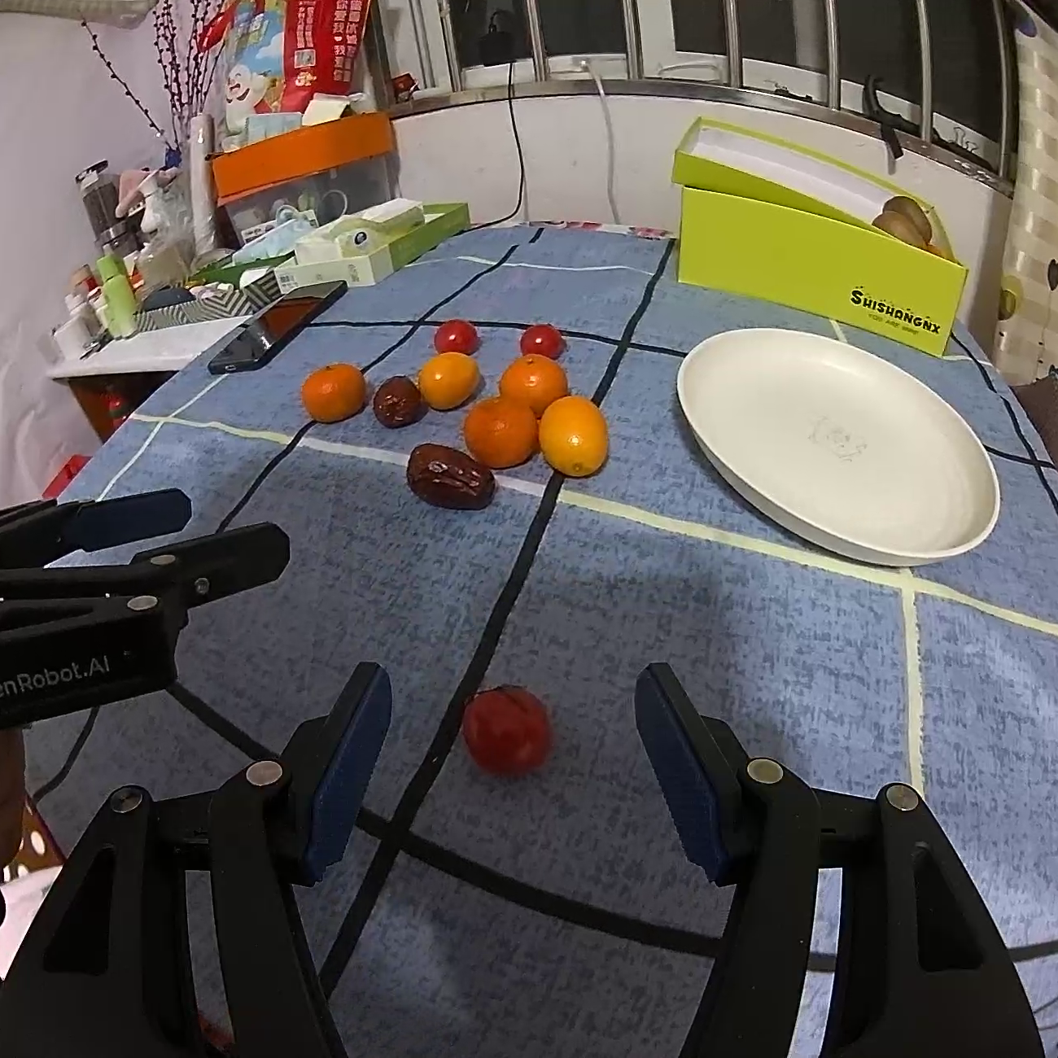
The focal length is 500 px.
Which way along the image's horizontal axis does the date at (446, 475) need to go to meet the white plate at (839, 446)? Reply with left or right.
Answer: right
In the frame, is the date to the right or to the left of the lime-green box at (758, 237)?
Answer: left
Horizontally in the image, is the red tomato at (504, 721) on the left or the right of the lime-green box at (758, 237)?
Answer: left
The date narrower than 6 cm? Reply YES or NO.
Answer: YES
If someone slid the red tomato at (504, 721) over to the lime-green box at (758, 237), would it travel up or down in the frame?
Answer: up
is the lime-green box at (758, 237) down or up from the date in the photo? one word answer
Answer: up
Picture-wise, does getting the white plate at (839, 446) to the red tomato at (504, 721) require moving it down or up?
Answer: down
